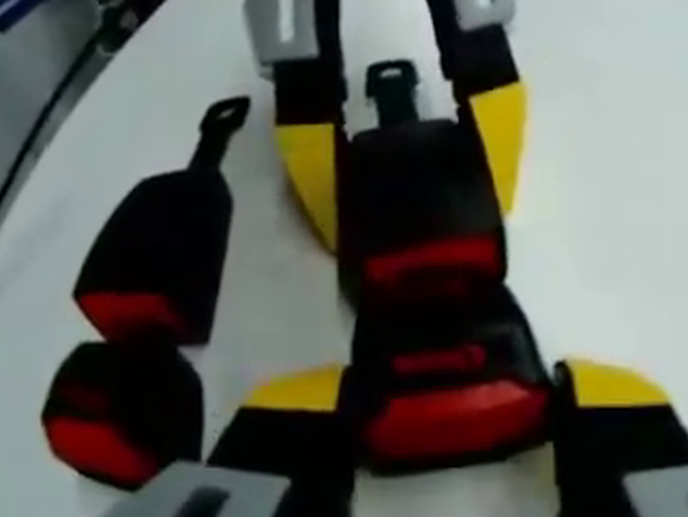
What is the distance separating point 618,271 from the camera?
5.43 inches

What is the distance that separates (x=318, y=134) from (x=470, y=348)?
0.088 m

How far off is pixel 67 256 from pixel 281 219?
0.123 meters

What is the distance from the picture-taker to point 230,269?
0.587 feet

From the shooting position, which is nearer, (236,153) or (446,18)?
(446,18)

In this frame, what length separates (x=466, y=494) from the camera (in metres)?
0.110

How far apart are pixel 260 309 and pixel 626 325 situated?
126 millimetres

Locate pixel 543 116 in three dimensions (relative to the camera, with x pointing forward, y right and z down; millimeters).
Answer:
(197, 96, -68)

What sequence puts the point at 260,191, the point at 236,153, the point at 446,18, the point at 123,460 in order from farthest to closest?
1. the point at 236,153
2. the point at 260,191
3. the point at 446,18
4. the point at 123,460

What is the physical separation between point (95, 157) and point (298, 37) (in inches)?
7.45

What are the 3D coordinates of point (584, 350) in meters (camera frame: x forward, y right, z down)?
(0.125, 0.072, 0.032)

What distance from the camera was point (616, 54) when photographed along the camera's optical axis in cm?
21.9

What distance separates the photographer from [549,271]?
0.146 meters

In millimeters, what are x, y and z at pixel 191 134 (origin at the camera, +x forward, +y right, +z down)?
(249, -91, -68)

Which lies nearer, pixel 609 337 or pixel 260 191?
pixel 609 337

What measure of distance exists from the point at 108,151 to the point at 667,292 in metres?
0.306

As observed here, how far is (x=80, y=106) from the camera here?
12.67 inches

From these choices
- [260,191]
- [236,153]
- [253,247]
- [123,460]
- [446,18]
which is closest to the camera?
[123,460]

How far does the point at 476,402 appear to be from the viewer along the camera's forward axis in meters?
0.099

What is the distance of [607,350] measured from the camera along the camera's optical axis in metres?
0.123

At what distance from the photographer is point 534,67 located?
8.82 inches

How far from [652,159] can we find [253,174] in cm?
18.6

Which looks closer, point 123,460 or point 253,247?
point 123,460
